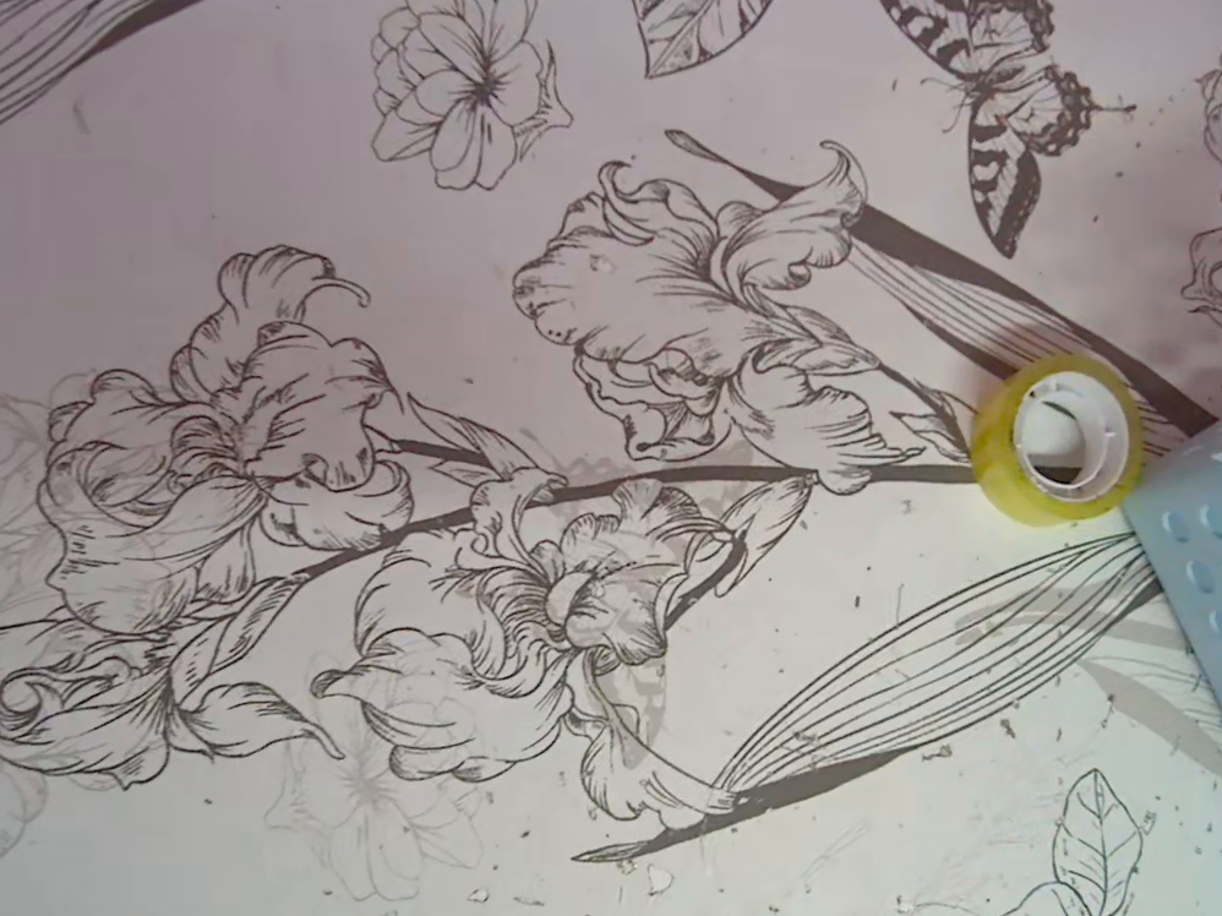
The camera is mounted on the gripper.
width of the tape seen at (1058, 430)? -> 1.9in
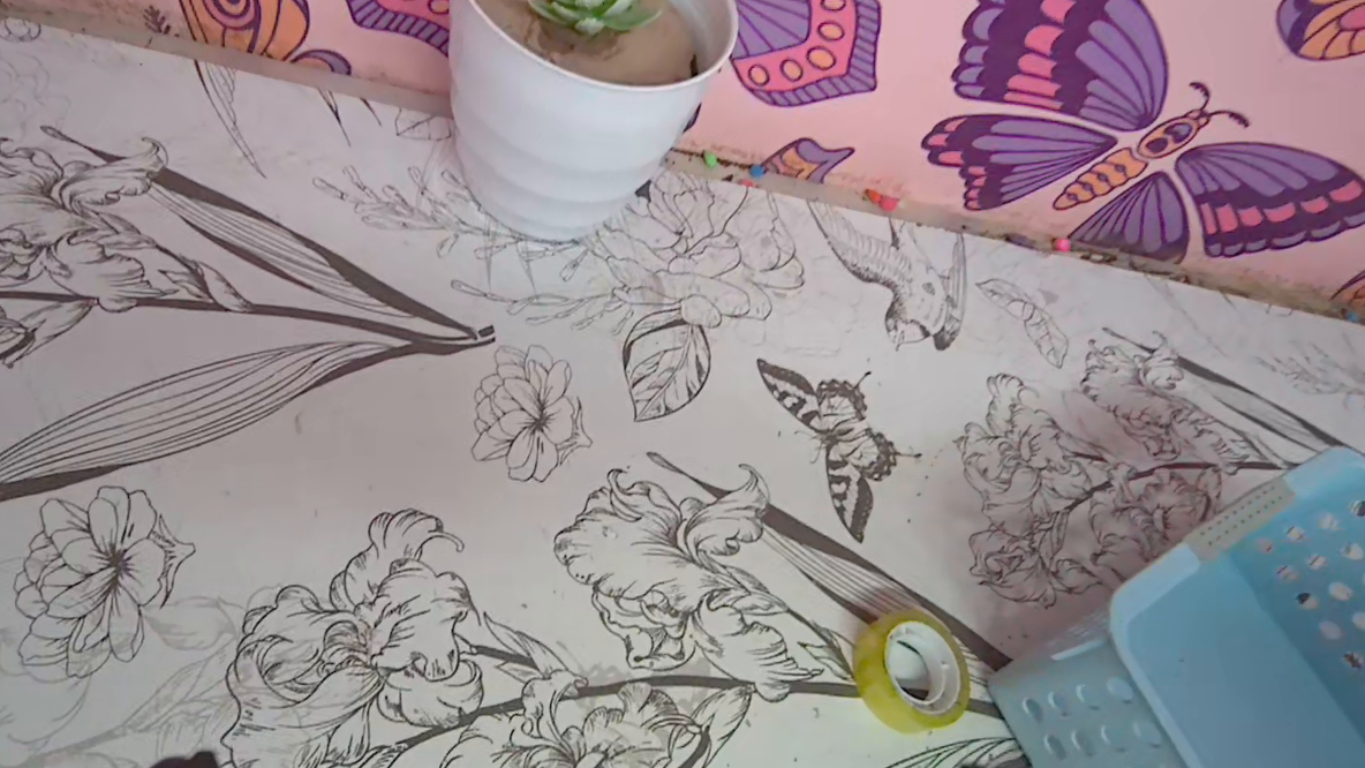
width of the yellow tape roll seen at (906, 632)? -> 2.0in
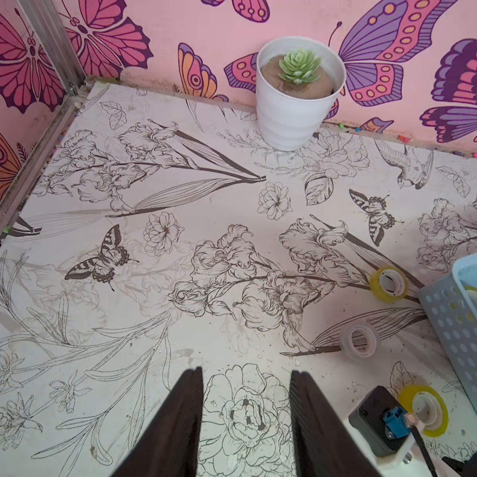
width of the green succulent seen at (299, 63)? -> 2.1in
